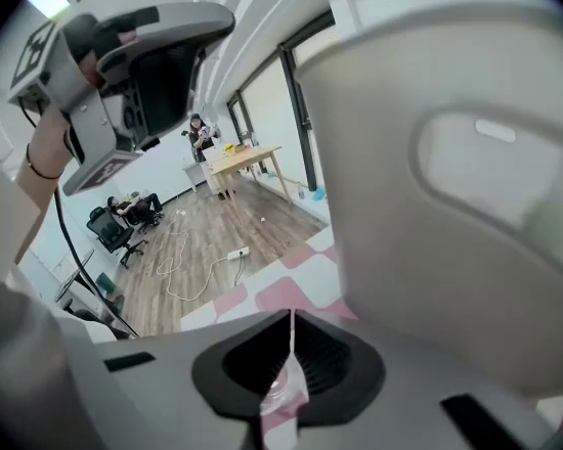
Which would the camera see as farther away: the spot at pixel (199, 240) or the spot at pixel (176, 306)?
Answer: spot at pixel (199, 240)
Report the depth value at the spot at pixel (248, 206). Give it in cm. Number only.
Answer: 219.5
Compute the depth of the spot at pixel (225, 314) in camera coordinates. Give it in cm. Number only.
Answer: 22.0
How far back from the lens is the spot at pixel (318, 331)? Give it in cm. Number only.
Answer: 7.3
Depth to the spot at pixel (360, 279), please. Give it in cm. Number only.
Answer: 12.8
Compute the norm of the vector from the spot at pixel (199, 240) to the spot at pixel (360, 279). Give it in cm. Number only.
Answer: 199.8
